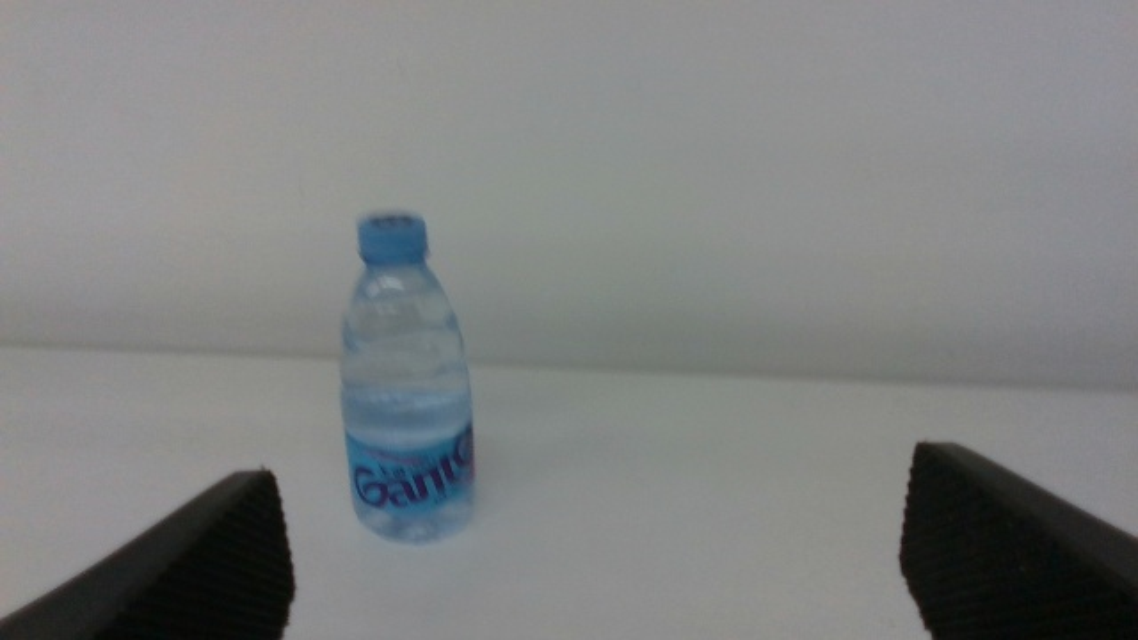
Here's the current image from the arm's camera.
(1) What size is the bottle along its longest edge?
Solution: 16.5cm
(2) More than 20cm wide: is that true of the bottle?
Solution: no
(3) Where along the depth axis is the bottle, counting from the camera?
Solution: 39.0cm
